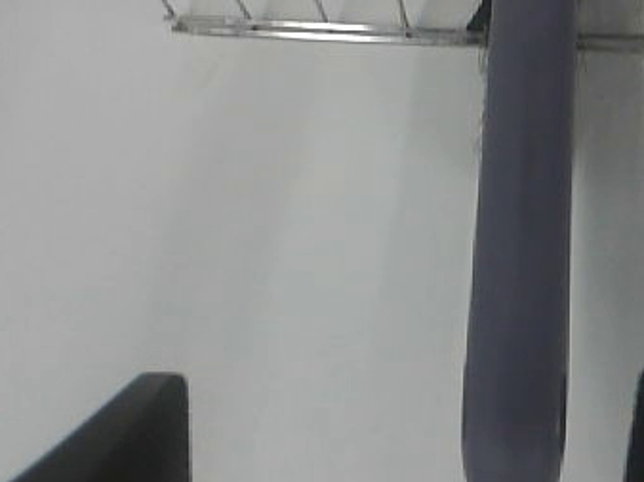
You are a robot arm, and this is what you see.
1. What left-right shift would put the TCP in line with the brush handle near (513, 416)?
Right 31 millimeters.
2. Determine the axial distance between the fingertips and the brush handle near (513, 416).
113 millimeters.
